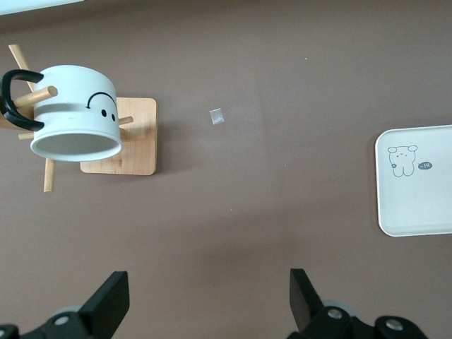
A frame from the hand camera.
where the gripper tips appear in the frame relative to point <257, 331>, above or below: above
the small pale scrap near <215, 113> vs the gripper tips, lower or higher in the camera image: higher
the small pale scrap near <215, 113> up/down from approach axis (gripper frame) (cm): up by 14.9
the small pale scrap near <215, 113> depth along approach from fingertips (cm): 41.9
